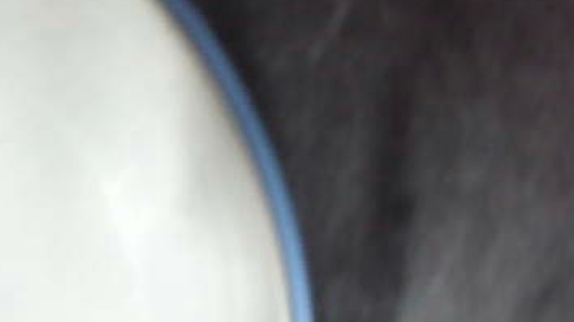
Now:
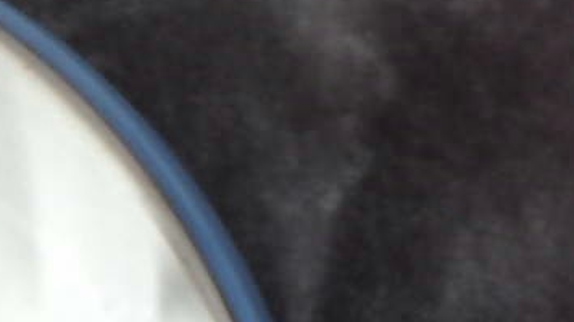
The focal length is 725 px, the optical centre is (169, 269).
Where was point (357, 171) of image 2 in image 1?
[337, 20]
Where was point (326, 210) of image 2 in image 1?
[312, 60]
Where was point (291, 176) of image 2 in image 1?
[280, 32]
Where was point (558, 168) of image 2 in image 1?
out of view
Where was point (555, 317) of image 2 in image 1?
[505, 130]
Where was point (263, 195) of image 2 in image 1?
[256, 52]
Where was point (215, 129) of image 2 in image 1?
out of view
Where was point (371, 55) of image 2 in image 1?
out of view
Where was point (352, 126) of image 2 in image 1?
out of view
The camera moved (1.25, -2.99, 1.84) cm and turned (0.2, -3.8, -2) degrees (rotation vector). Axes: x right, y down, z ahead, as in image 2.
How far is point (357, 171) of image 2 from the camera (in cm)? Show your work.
In image 1: (337, 20)
Lens distortion: small
Without the rotation = (337, 20) rotated by (-0.2, 3.8, 2) degrees = (397, 25)
Shift in y = 25 - 171 = -146 px
Pixels from centre = 25 - 269 = -244 px
Depth = (focal length × move down - pixels from centre × move ahead) / shift = (725 × (-2.99) - (-244) × 1.84) / (-146) = (-2167.75 - (-448.96)) / (-146) = -1718.79 / (-146) = 11.8 cm
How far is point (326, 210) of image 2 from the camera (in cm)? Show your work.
In image 1: (312, 60)
Lens distortion: small
Without the rotation = (312, 60) rotated by (-0.2, 3.8, 2) degrees = (370, 65)
Shift in y = 65 - 210 = -145 px
Pixels from centre = 65 - 269 = -204 px
Depth = (focal length × move down - pixels from centre × move ahead) / shift = (725 × (-2.99) - (-204) × 1.84) / (-145) = (-2167.75 - (-375.36)) / (-145) = -1792.39 / (-145) = 12.4 cm
